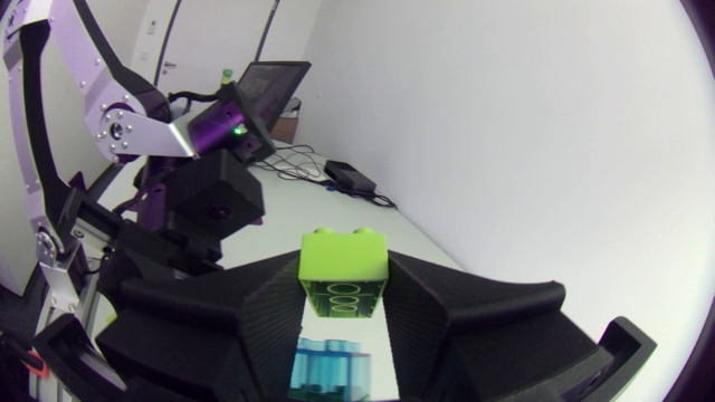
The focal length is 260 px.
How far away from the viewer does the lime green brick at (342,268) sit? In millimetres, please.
roughly 88 millimetres
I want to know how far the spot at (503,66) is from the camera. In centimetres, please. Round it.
roughly 61 centimetres
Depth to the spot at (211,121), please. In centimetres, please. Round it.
roughly 17 centimetres
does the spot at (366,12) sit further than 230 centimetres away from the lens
no
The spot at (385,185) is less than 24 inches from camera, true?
no
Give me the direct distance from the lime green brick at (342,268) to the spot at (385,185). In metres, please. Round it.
roughly 1.00 metres
